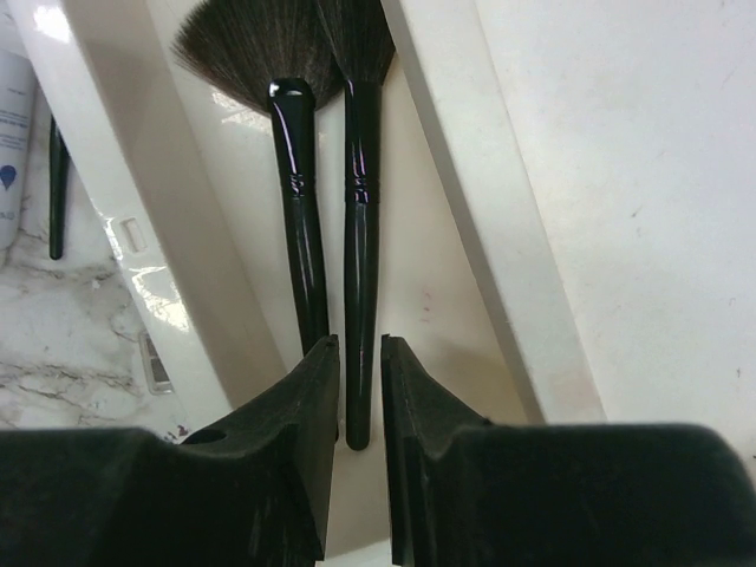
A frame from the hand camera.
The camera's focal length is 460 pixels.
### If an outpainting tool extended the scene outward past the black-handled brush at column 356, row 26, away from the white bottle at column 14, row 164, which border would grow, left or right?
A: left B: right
B

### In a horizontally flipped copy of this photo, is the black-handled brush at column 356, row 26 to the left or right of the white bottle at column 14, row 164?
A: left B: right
A

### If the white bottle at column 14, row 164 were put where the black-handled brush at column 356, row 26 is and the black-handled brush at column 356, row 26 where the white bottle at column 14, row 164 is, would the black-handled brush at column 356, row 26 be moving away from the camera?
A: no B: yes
B

